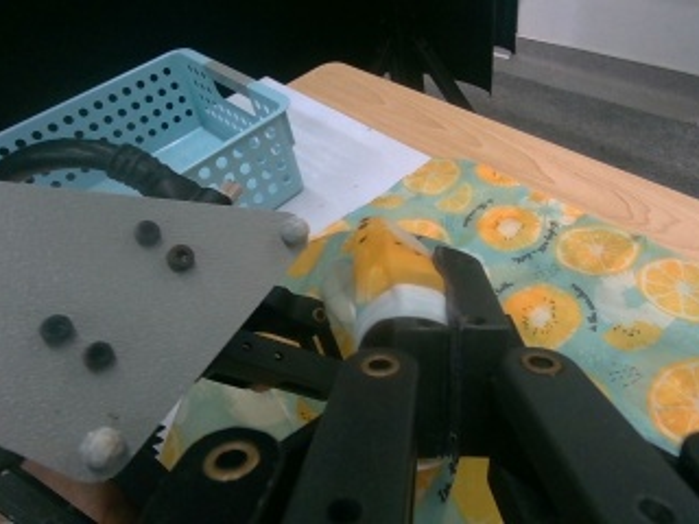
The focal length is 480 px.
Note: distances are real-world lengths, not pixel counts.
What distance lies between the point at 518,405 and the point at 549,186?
1.214 ft

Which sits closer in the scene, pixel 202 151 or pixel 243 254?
pixel 243 254

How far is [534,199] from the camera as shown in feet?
1.162

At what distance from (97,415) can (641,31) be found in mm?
1754

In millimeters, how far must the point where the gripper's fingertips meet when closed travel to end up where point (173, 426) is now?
221

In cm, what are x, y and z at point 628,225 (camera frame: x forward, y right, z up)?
(34.5, 21.3, 2.8)

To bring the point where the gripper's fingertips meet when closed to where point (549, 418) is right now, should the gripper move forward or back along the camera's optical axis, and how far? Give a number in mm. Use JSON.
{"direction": "back", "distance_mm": 53}

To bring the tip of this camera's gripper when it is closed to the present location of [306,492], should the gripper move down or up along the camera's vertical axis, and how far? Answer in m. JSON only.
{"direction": "down", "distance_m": 0.018}

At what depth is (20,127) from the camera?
44.1cm

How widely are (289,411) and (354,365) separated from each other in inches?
8.34

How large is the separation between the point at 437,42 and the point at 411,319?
152.8 centimetres

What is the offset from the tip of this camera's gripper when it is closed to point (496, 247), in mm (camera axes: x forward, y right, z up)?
(223, 88, 17)

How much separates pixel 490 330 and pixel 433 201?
0.306 meters

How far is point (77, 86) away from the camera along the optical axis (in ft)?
3.502

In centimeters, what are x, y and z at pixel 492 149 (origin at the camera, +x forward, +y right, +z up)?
(44.3, 13.7, 10.7)

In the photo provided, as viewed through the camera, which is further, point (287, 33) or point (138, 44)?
point (287, 33)

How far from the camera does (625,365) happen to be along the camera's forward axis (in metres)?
0.258

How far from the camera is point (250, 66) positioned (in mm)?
1292

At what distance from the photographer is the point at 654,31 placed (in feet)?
4.414

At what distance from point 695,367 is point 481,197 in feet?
0.609

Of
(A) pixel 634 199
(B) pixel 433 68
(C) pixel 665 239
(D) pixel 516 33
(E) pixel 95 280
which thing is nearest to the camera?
(E) pixel 95 280

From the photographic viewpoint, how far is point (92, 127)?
1.565 ft

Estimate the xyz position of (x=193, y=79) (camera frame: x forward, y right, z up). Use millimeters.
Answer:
(499, -159, 187)

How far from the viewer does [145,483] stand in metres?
0.122

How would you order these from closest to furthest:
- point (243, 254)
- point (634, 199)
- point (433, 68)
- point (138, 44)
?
point (243, 254), point (634, 199), point (138, 44), point (433, 68)

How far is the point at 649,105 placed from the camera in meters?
1.389

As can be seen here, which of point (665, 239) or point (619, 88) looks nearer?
point (665, 239)
